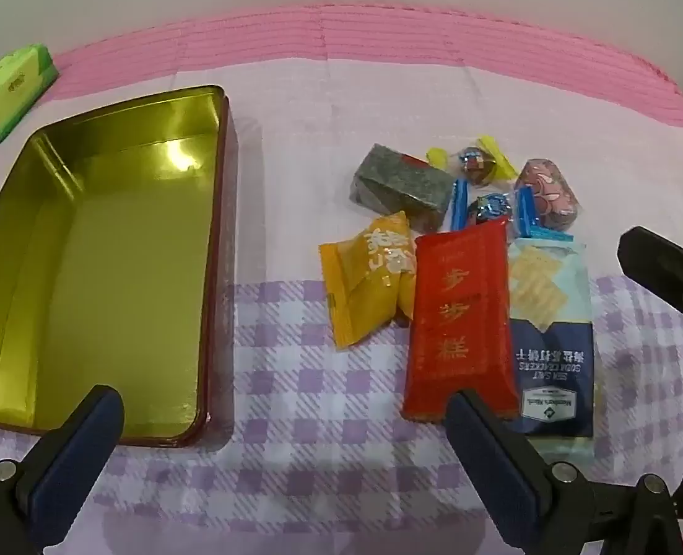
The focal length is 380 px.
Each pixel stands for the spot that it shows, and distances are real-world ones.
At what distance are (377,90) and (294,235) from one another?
171mm

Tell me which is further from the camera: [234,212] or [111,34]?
[111,34]

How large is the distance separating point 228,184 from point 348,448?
6.58 inches

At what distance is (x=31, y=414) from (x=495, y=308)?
268mm

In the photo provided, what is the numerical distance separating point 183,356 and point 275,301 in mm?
60

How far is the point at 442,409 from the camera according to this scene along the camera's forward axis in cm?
17.1

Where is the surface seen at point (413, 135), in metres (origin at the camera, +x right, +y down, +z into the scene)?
(0.059, -0.109, 0.282)

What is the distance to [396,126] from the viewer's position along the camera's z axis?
28.6 centimetres

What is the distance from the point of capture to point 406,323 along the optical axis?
0.208 meters

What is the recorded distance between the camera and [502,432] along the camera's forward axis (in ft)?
0.264

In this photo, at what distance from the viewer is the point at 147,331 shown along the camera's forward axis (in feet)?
0.649

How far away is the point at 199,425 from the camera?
0.439 feet

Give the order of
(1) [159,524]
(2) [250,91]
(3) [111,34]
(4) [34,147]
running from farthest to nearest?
(3) [111,34], (2) [250,91], (4) [34,147], (1) [159,524]

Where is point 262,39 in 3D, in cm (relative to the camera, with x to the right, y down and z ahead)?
(-7.7, -26.0, 35.3)

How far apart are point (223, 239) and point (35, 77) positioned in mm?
397

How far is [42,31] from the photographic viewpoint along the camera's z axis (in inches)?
13.10

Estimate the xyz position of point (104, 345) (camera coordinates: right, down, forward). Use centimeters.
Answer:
(-13.8, 4.1, 19.1)

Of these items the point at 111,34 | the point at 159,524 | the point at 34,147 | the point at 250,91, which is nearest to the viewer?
the point at 159,524

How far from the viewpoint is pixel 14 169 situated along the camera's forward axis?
20.0cm

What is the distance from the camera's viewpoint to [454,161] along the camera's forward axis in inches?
10.12

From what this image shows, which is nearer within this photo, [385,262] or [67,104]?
[385,262]

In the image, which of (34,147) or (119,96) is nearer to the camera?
(34,147)

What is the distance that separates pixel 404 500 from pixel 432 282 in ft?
0.376
